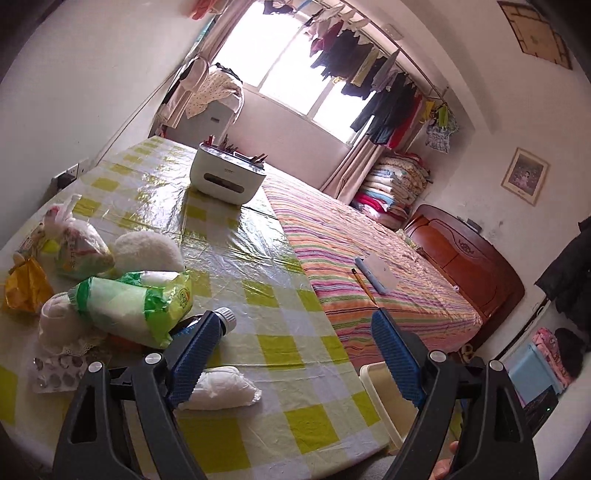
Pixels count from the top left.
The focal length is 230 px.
Judging by depth only, is the point at (130, 142) nearer to the viewer than the point at (211, 209)? No
what depth is the point at (247, 110) at
Roughly is fine. Around 2.22 m
Which object lies further away from the lens, the point at (157, 109) or the point at (458, 244)? The point at (458, 244)
Camera distance of the point at (406, 93)? Roughly is fine. Around 1.99 m
Given 0.31 m, is the point at (372, 292) nearer the camera than that? No
